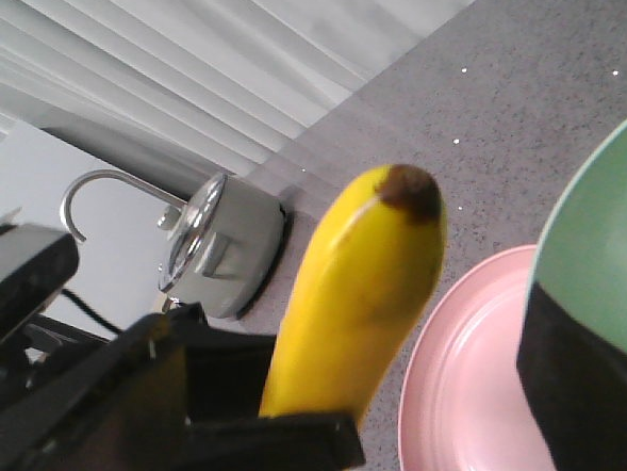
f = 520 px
To be level with the plate at (x=466, y=420), the gripper must still advance 0.20m.
Viewed through the wrist-mounted camera, the plate at (x=466, y=420) is displaced vertically from the gripper's boresight by 0.20m down.
The Euclidean distance from the gripper fingertips to the banana at (x=373, y=260) is 0.02m.
Seen from the wrist camera, the plate at (x=466, y=420) is offset from the fingertips by 0.09m right.
